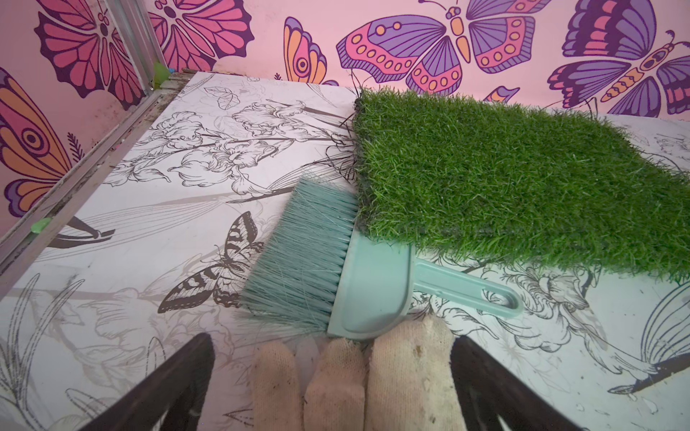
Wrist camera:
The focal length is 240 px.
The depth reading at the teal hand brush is 17.5 centimetres.
